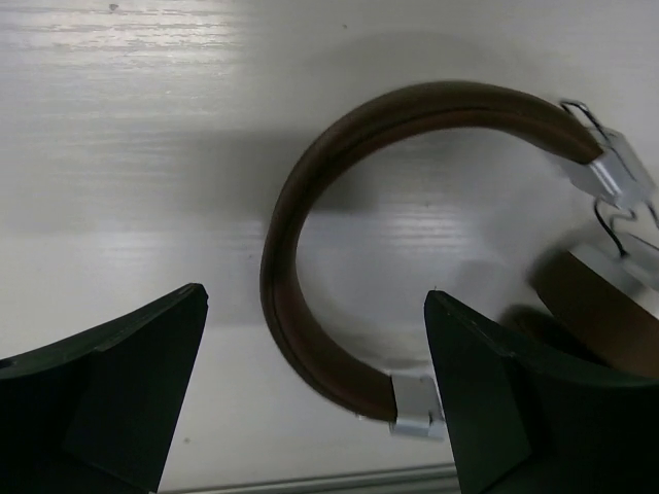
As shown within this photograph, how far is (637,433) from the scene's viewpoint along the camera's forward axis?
0.050 metres

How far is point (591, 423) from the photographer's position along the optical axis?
0.054m

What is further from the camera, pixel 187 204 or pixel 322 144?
pixel 187 204

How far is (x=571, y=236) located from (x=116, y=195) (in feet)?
0.690

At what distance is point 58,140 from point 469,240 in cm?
17.8

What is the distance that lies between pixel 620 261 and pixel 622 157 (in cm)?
4.7

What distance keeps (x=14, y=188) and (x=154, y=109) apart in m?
0.066

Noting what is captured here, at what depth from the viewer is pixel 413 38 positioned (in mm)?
150

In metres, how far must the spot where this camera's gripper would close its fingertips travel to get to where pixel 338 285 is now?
0.048

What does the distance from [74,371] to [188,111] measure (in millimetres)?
108

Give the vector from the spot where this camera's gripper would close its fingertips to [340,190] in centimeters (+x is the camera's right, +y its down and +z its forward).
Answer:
(1.1, -4.2, 2.5)

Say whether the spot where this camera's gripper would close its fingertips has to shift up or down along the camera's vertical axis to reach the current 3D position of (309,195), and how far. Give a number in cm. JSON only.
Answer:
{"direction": "up", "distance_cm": 3.7}

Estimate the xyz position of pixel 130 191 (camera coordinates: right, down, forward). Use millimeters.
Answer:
(-81, -24, 164)

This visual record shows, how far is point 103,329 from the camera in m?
0.098

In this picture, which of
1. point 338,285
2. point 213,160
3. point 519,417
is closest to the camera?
point 519,417

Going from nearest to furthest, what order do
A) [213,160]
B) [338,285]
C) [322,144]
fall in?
[322,144]
[213,160]
[338,285]

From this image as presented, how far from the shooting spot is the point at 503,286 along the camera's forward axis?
0.208m

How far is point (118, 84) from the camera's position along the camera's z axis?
0.145 meters

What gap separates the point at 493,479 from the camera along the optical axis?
0.284ft

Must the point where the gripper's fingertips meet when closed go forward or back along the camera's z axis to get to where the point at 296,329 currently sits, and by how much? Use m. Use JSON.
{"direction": "forward", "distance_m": 0.021}

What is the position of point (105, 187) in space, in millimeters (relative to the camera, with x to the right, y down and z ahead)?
(-90, -25, 162)

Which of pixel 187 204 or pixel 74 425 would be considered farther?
pixel 187 204

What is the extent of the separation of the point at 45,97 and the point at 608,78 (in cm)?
21.9

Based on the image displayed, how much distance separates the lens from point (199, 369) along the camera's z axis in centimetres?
21.0

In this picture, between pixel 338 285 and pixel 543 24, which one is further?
pixel 338 285

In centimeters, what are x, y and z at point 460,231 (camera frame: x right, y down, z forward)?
(6.2, -0.9, 19.0)

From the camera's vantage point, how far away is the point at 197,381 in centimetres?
21.4
